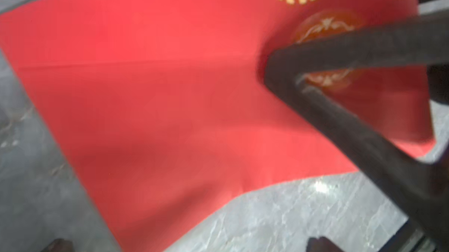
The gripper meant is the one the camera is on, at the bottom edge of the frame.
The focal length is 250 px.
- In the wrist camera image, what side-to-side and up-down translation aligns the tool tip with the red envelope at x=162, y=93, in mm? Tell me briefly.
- Approximately 12 mm to the left and 43 mm up.
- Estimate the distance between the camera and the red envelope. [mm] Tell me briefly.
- About 110 mm.
